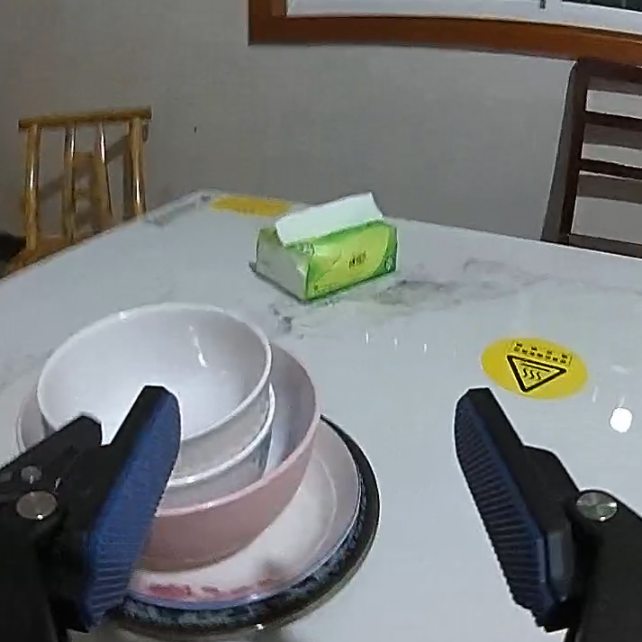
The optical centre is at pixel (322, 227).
**Question:** Please state where the green tissue pack is relative to the camera as three numbers (x, y, z) in centimeters, using axes x right, y down, z forward.
**Answer:** (1.7, 0.0, 58.4)

